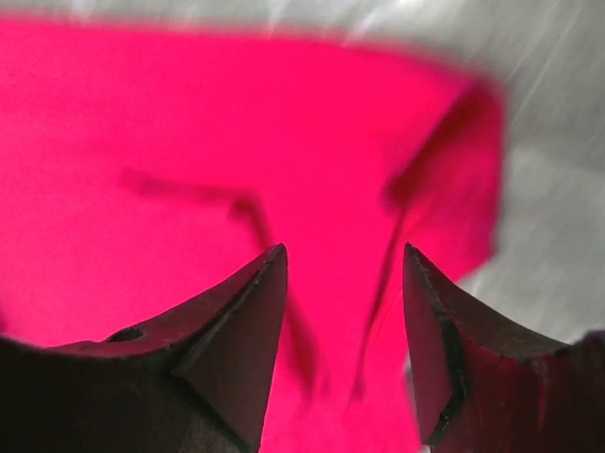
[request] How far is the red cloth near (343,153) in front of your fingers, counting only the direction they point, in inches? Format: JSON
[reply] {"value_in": 3.0}
